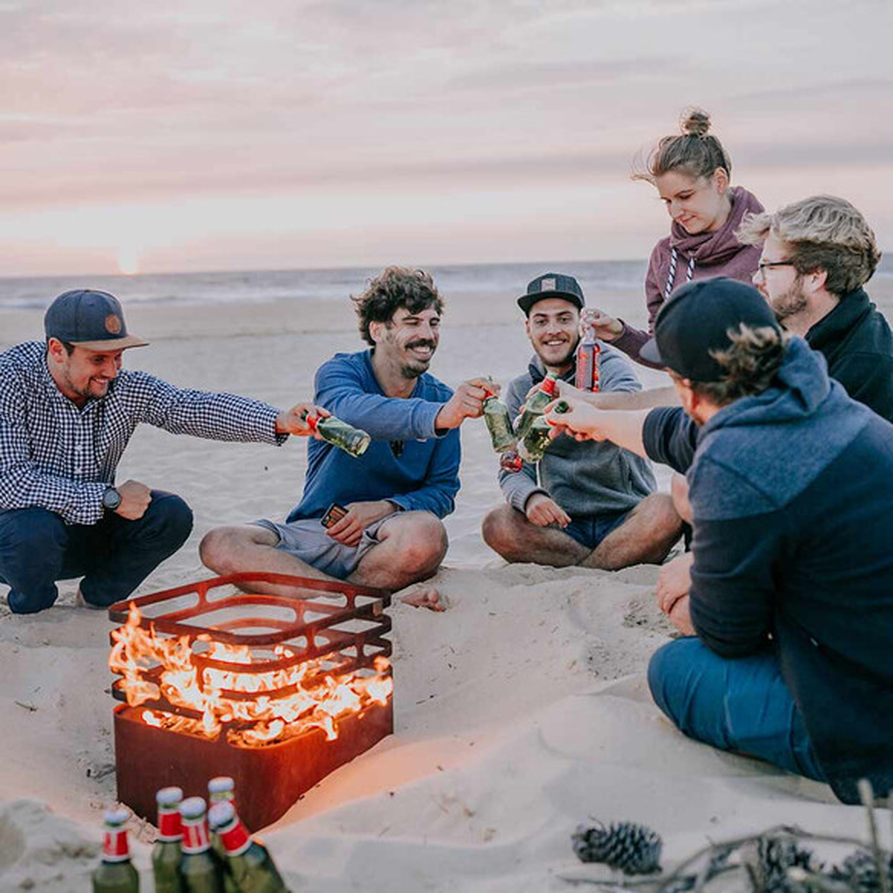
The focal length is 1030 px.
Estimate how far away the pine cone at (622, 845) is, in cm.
236.1
